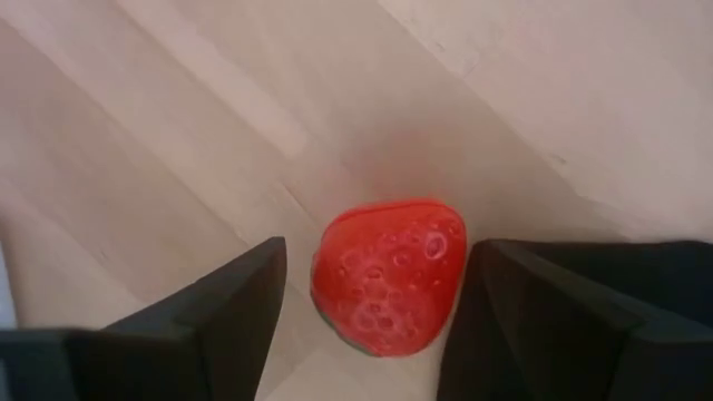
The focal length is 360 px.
- the red strawberry lateral displacement: left 2 millimeters
